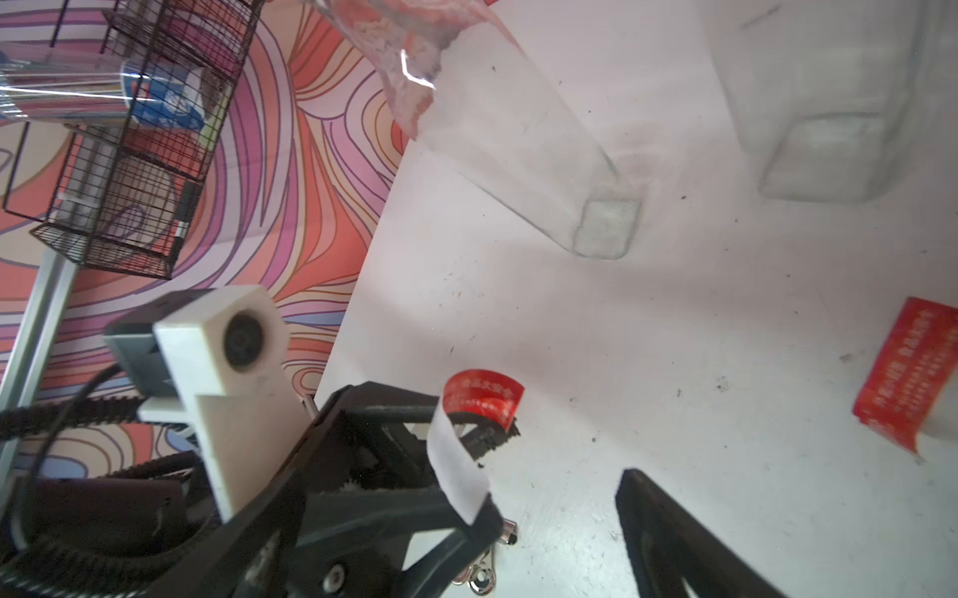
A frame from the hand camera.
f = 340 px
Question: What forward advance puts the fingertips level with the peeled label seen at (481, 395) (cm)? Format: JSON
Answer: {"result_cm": 5}

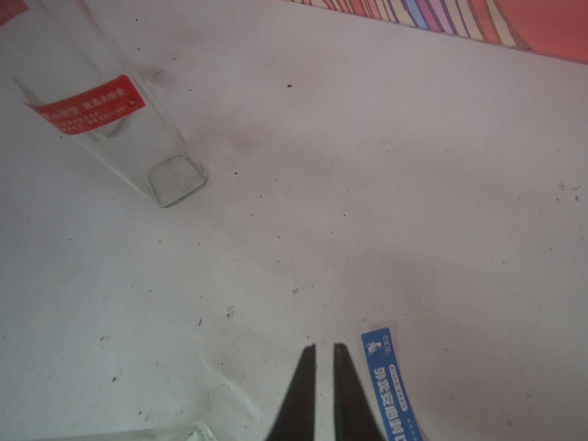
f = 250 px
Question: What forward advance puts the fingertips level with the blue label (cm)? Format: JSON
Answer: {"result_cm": 5}

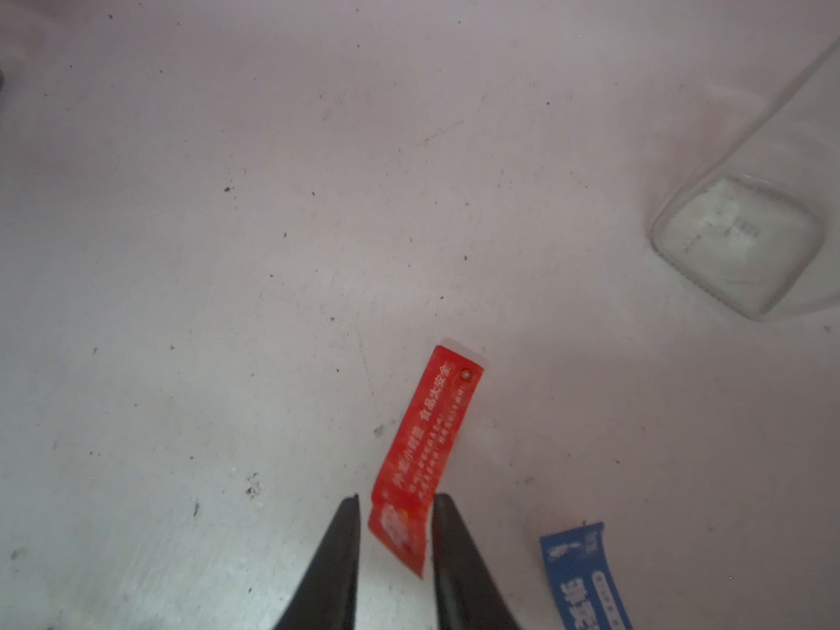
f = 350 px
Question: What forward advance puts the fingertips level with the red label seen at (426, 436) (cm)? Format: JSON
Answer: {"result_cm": 4}

